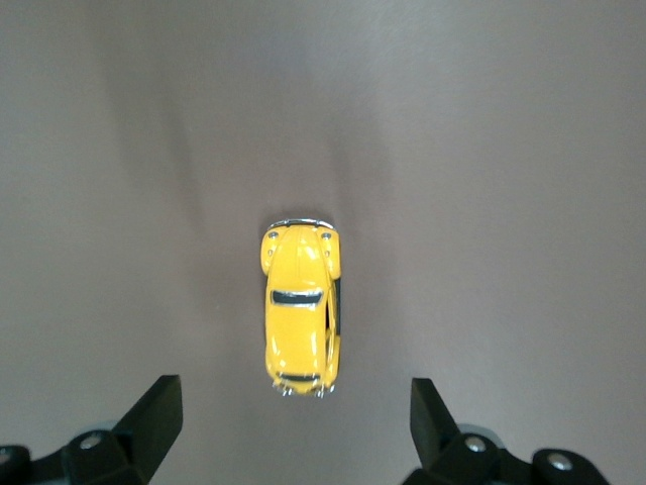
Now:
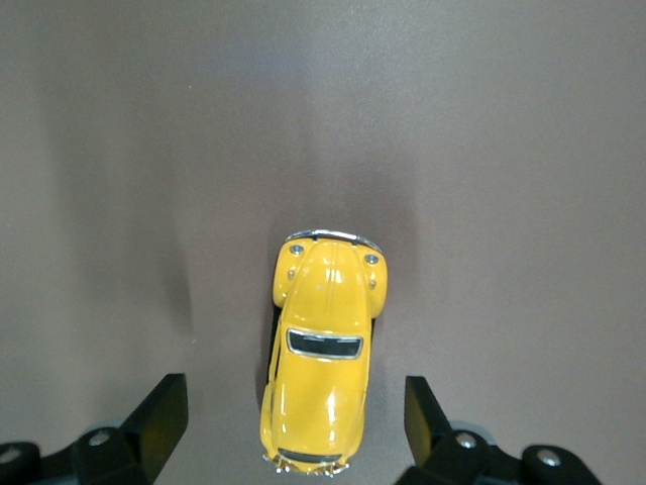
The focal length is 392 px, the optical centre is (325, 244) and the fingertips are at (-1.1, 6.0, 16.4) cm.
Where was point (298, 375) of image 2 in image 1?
[281, 321]
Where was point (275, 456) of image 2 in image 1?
[280, 382]
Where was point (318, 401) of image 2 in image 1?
[297, 338]
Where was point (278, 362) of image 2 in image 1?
[267, 313]
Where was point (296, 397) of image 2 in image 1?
[281, 336]
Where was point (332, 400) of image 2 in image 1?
[307, 337]
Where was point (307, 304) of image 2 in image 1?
[282, 272]
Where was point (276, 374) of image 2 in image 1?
[267, 321]
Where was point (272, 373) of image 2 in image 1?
[266, 321]
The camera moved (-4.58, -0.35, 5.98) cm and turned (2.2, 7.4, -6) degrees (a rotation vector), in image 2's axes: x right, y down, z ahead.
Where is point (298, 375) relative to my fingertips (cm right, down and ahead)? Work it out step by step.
Same point in image 1: (281, 321)
Lens distortion: small
Without the rotation = (281, 321) rotated by (-2.2, -7.4, 6) degrees = (219, 331)
Disparity in x = 219 - 298 = -79 px
Pixels from centre = 219 - 325 = -106 px
Depth = (focal length * move right - pixels from centre * move ahead) / disparity = (392 * (-4.58) - (-106) * 5.98) / (-79) = (-1795.36 - (-633.88)) / (-79) = -1161.48 / (-79) = 14.7 cm
Right of the camera = (x - centre x) * depth / focal length = (298 - 325) * 14.7 / 392 = -1.0 cm
Down from the camera = (y - centre y) * depth / focal length = (375 - 244) * 14.7 / 392 = 4.9 cm
Offset = (right, down, depth) - fingertips = (-1.0, 4.9, 14.7) - (-1.1, 6.0, 16.4) = (0.1, -1.1, -1.7) cm
Would the fingertips close on that exact spot? maybe
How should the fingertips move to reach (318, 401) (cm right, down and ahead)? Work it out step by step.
Same point in image 1: (297, 338)
Lens distortion: small
Without the rotation = (297, 338) rotated by (-2.2, -7.4, 6) degrees = (234, 350)
Disparity in x = 234 - 318 = -84 px
Pixels from centre = 234 - 325 = -91 px
Depth = (focal length * move right - pixels from centre * move ahead) / disparity = (392 * (-4.58) - (-91) * 5.98) / (-84) = (-1795.36 - (-544.18)) / (-84) = -1251.18 / (-84) = 14.9 cm
Right of the camera = (x - centre x) * depth / focal length = (318 - 325) * 14.9 / 392 = -0.3 cm
Down from the camera = (y - centre y) * depth / focal length = (401 - 244) * 14.9 / 392 = 6.0 cm
Offset = (right, down, depth) - fingertips = (-0.3, 6.0, 14.9) - (-1.1, 6.0, 16.4) = (0.8, 0.0, -1.5) cm
Would the fingertips close on that exact spot? yes
